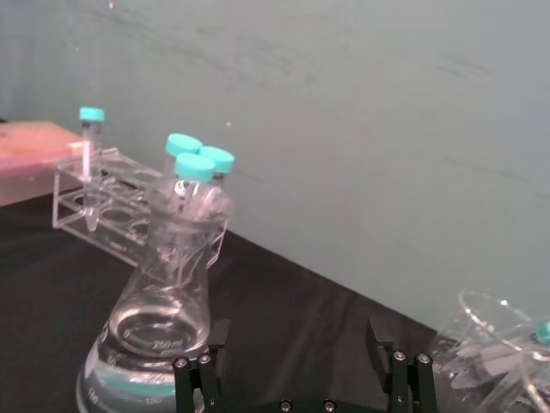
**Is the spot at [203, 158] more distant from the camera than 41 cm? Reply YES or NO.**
NO.

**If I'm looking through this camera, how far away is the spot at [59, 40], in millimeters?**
~772 mm.

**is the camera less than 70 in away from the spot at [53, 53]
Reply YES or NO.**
YES.

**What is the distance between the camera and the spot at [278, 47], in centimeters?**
~61.8 cm.

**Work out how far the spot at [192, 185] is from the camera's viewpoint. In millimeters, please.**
~282 mm.

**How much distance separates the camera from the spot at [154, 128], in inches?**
~30.0 in.

